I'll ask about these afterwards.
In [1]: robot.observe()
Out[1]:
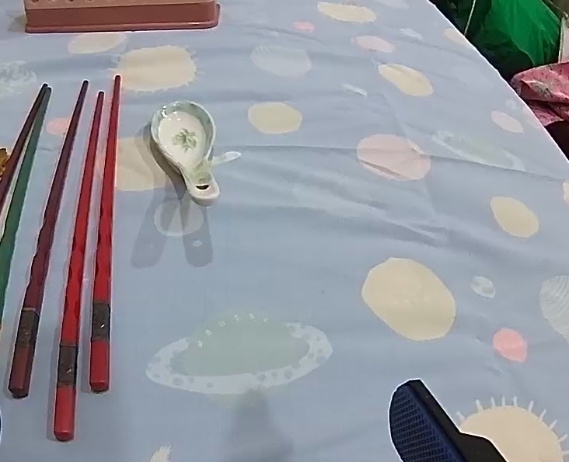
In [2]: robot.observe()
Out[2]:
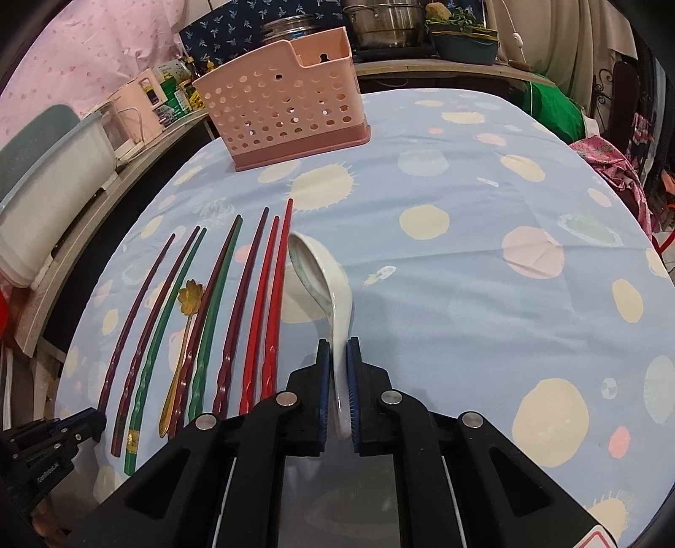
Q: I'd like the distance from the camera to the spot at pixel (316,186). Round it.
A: ~23cm
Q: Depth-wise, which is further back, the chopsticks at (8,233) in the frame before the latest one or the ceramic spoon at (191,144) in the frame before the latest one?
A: the ceramic spoon
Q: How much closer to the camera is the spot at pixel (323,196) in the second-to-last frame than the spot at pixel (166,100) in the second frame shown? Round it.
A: 28cm
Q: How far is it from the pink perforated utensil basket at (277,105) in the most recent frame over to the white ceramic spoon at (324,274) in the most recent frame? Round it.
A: ~22cm
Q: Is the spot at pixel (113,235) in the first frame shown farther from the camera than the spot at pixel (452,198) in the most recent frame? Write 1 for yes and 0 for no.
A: 1
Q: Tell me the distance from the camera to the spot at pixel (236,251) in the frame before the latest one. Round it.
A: ~23cm
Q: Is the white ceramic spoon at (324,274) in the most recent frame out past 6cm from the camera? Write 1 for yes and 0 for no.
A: 1
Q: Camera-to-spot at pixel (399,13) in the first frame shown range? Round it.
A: ~50cm
